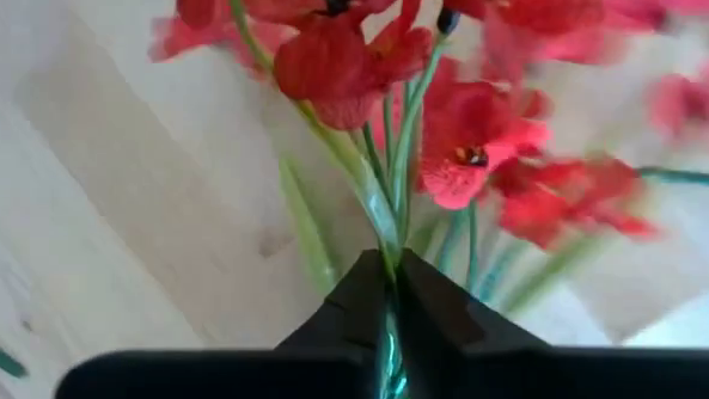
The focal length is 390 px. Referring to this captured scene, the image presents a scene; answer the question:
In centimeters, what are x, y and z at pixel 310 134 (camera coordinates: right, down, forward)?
(-1.8, -2.7, 16.0)

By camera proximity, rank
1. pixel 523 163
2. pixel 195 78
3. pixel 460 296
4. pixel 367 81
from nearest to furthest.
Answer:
1. pixel 460 296
2. pixel 367 81
3. pixel 523 163
4. pixel 195 78

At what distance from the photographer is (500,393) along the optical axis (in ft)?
0.17

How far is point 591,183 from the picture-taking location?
0.473 ft

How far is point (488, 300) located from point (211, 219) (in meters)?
0.12

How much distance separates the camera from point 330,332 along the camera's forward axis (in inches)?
2.41

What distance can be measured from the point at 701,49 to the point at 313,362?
183 mm

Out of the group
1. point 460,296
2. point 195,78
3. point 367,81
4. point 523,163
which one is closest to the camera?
point 460,296

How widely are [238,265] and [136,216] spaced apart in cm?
5.0

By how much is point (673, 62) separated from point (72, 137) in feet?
0.80

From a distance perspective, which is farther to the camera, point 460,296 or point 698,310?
point 698,310

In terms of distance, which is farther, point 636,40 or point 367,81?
point 636,40

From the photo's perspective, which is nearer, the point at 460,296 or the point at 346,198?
the point at 460,296

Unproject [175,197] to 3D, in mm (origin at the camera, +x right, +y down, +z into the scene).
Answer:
(-77, -1, 167)

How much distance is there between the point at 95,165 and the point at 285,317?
0.11 m

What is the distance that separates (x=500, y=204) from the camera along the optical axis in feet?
0.48

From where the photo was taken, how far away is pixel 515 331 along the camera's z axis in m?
0.06

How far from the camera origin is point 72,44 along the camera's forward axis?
0.16 m

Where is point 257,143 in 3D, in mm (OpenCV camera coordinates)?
(-40, -23, 161)

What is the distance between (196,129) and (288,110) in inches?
1.59

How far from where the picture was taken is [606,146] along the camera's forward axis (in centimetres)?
14.8

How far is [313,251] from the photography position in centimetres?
16.2

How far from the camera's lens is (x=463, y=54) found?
0.455 feet
